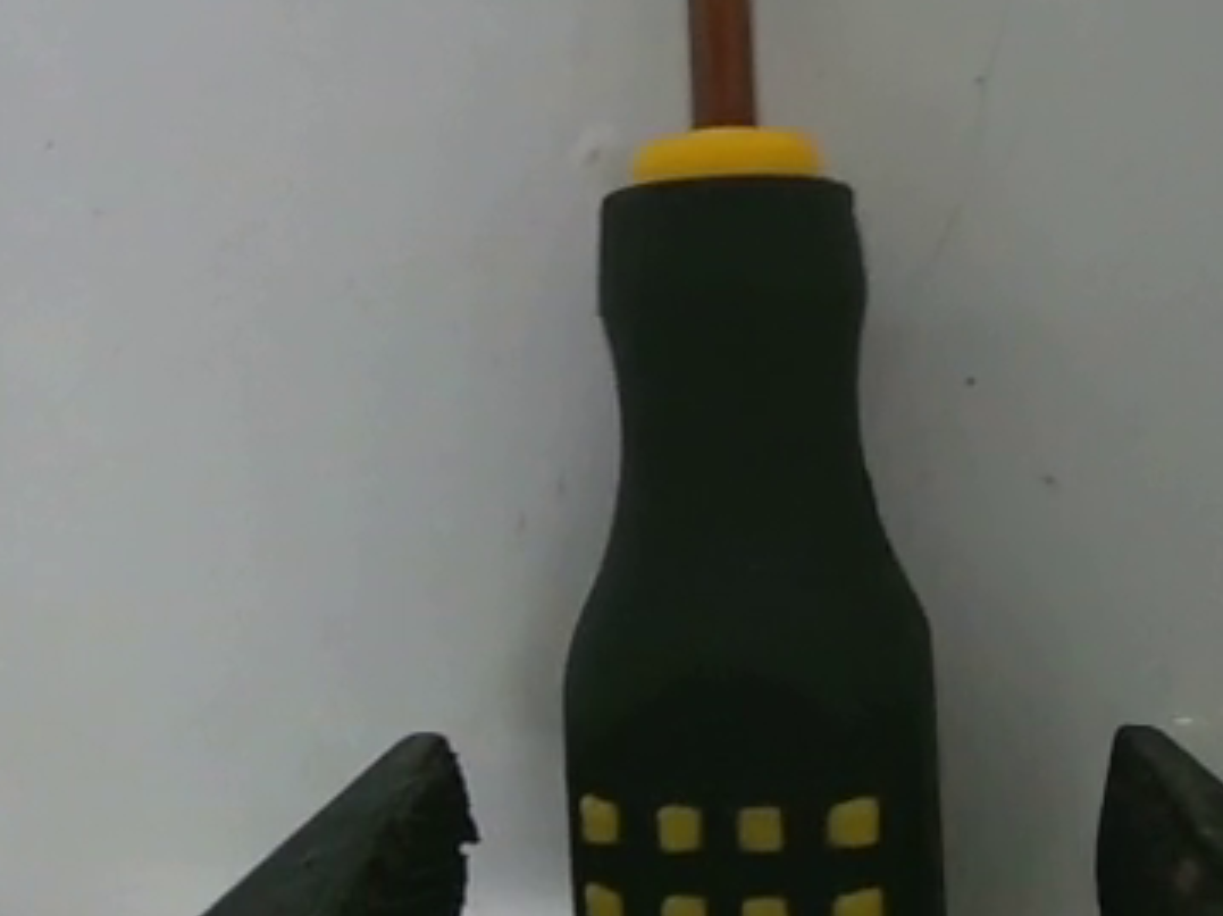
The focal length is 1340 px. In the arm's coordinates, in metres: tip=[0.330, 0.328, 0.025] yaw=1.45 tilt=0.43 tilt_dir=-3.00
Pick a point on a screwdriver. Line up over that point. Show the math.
Screwdriver: pixel (751, 522)
Where the gripper would land: (783, 805)
Error right in the image ≈ -0.001 m
Error up in the image ≈ 0.021 m
Image right, in the arm's axes = (cos(yaw), sin(yaw)) = (cos(1.45), sin(1.45)) = (0.121, 0.993)
Image up, in the arm's axes = (-sin(yaw), cos(yaw)) = (-0.993, 0.121)
Move = error right × image right + error up × image up = -0.001 × (0.121, 0.993) + 0.021 × (-0.993, 0.121) = (-0.021, 0.002) m
New position = tip + move = (0.330, 0.328) + (-0.021, 0.002) = (0.309, 0.330) m
Distance to move = √((-0.021)² + 0.002²) = 0.021 m
Lined up already (within 0.02 m)? 0.021 ≥ 0.02, so no
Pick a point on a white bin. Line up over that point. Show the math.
White bin: pixel (131, 114)
Where the gripper would land: (783, 805)
Error right in the image ≈ -0.057 m
Error up in the image ≈ 0.052 m
Image right, in the arm's axes = (cos(yaw), sin(yaw)) = (cos(1.45), sin(1.45)) = (0.121, 0.993)
Image up, in the arm's axes = (-sin(yaw), cos(yaw)) = (-0.993, 0.121)
Move = error right × image right + error up × image up = -0.057 × (0.121, 0.993) + 0.052 × (-0.993, 0.121) = (-0.059, -0.050) m
New position = tip + move = (0.330, 0.328) + (-0.059, -0.050) = (0.271, 0.278) m
Distance to move = √((-0.059)² + (-0.050)²) = 0.077 m
Lined up already (within 0.02 m)? 0.077 ≥ 0.02, so no
